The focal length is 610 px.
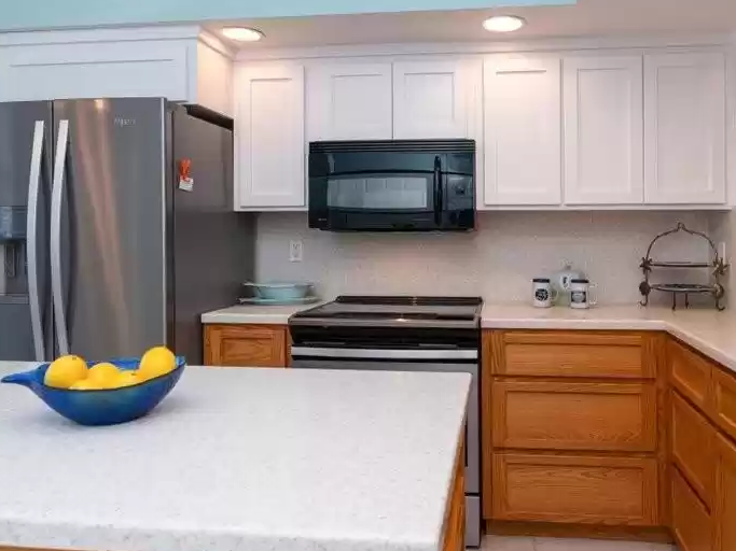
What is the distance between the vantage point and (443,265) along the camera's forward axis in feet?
10.5

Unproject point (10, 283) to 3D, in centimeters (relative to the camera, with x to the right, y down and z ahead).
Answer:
(-148, 3, 279)

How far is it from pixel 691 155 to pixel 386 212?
1.44 metres

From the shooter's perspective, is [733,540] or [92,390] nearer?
[92,390]

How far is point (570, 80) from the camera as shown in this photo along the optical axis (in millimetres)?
2760

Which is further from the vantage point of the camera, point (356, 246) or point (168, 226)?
point (356, 246)

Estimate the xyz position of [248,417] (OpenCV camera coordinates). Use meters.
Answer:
(-0.21, 0.26, 1.20)

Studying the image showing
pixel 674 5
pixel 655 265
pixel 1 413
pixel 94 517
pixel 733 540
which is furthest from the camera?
pixel 655 265

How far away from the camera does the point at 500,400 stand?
253 cm

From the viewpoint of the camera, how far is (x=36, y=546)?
806mm

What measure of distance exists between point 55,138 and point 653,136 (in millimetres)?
2584

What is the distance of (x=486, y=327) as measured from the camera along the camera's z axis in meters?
2.53

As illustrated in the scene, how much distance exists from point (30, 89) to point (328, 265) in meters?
1.58

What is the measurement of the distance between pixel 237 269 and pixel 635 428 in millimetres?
2019

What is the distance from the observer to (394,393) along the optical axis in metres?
1.34

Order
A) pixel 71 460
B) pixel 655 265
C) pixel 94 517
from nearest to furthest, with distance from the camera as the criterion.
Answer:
pixel 94 517 → pixel 71 460 → pixel 655 265

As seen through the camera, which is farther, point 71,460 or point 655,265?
point 655,265

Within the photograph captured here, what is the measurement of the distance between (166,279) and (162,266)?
0.06m

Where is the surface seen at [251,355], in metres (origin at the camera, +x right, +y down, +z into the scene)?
(-0.48, 0.35, 2.78)

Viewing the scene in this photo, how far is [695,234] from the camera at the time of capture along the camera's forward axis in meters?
2.91

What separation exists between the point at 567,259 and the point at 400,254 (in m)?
0.87

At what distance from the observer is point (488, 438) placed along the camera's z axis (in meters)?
2.53

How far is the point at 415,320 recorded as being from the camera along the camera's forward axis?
8.51 ft
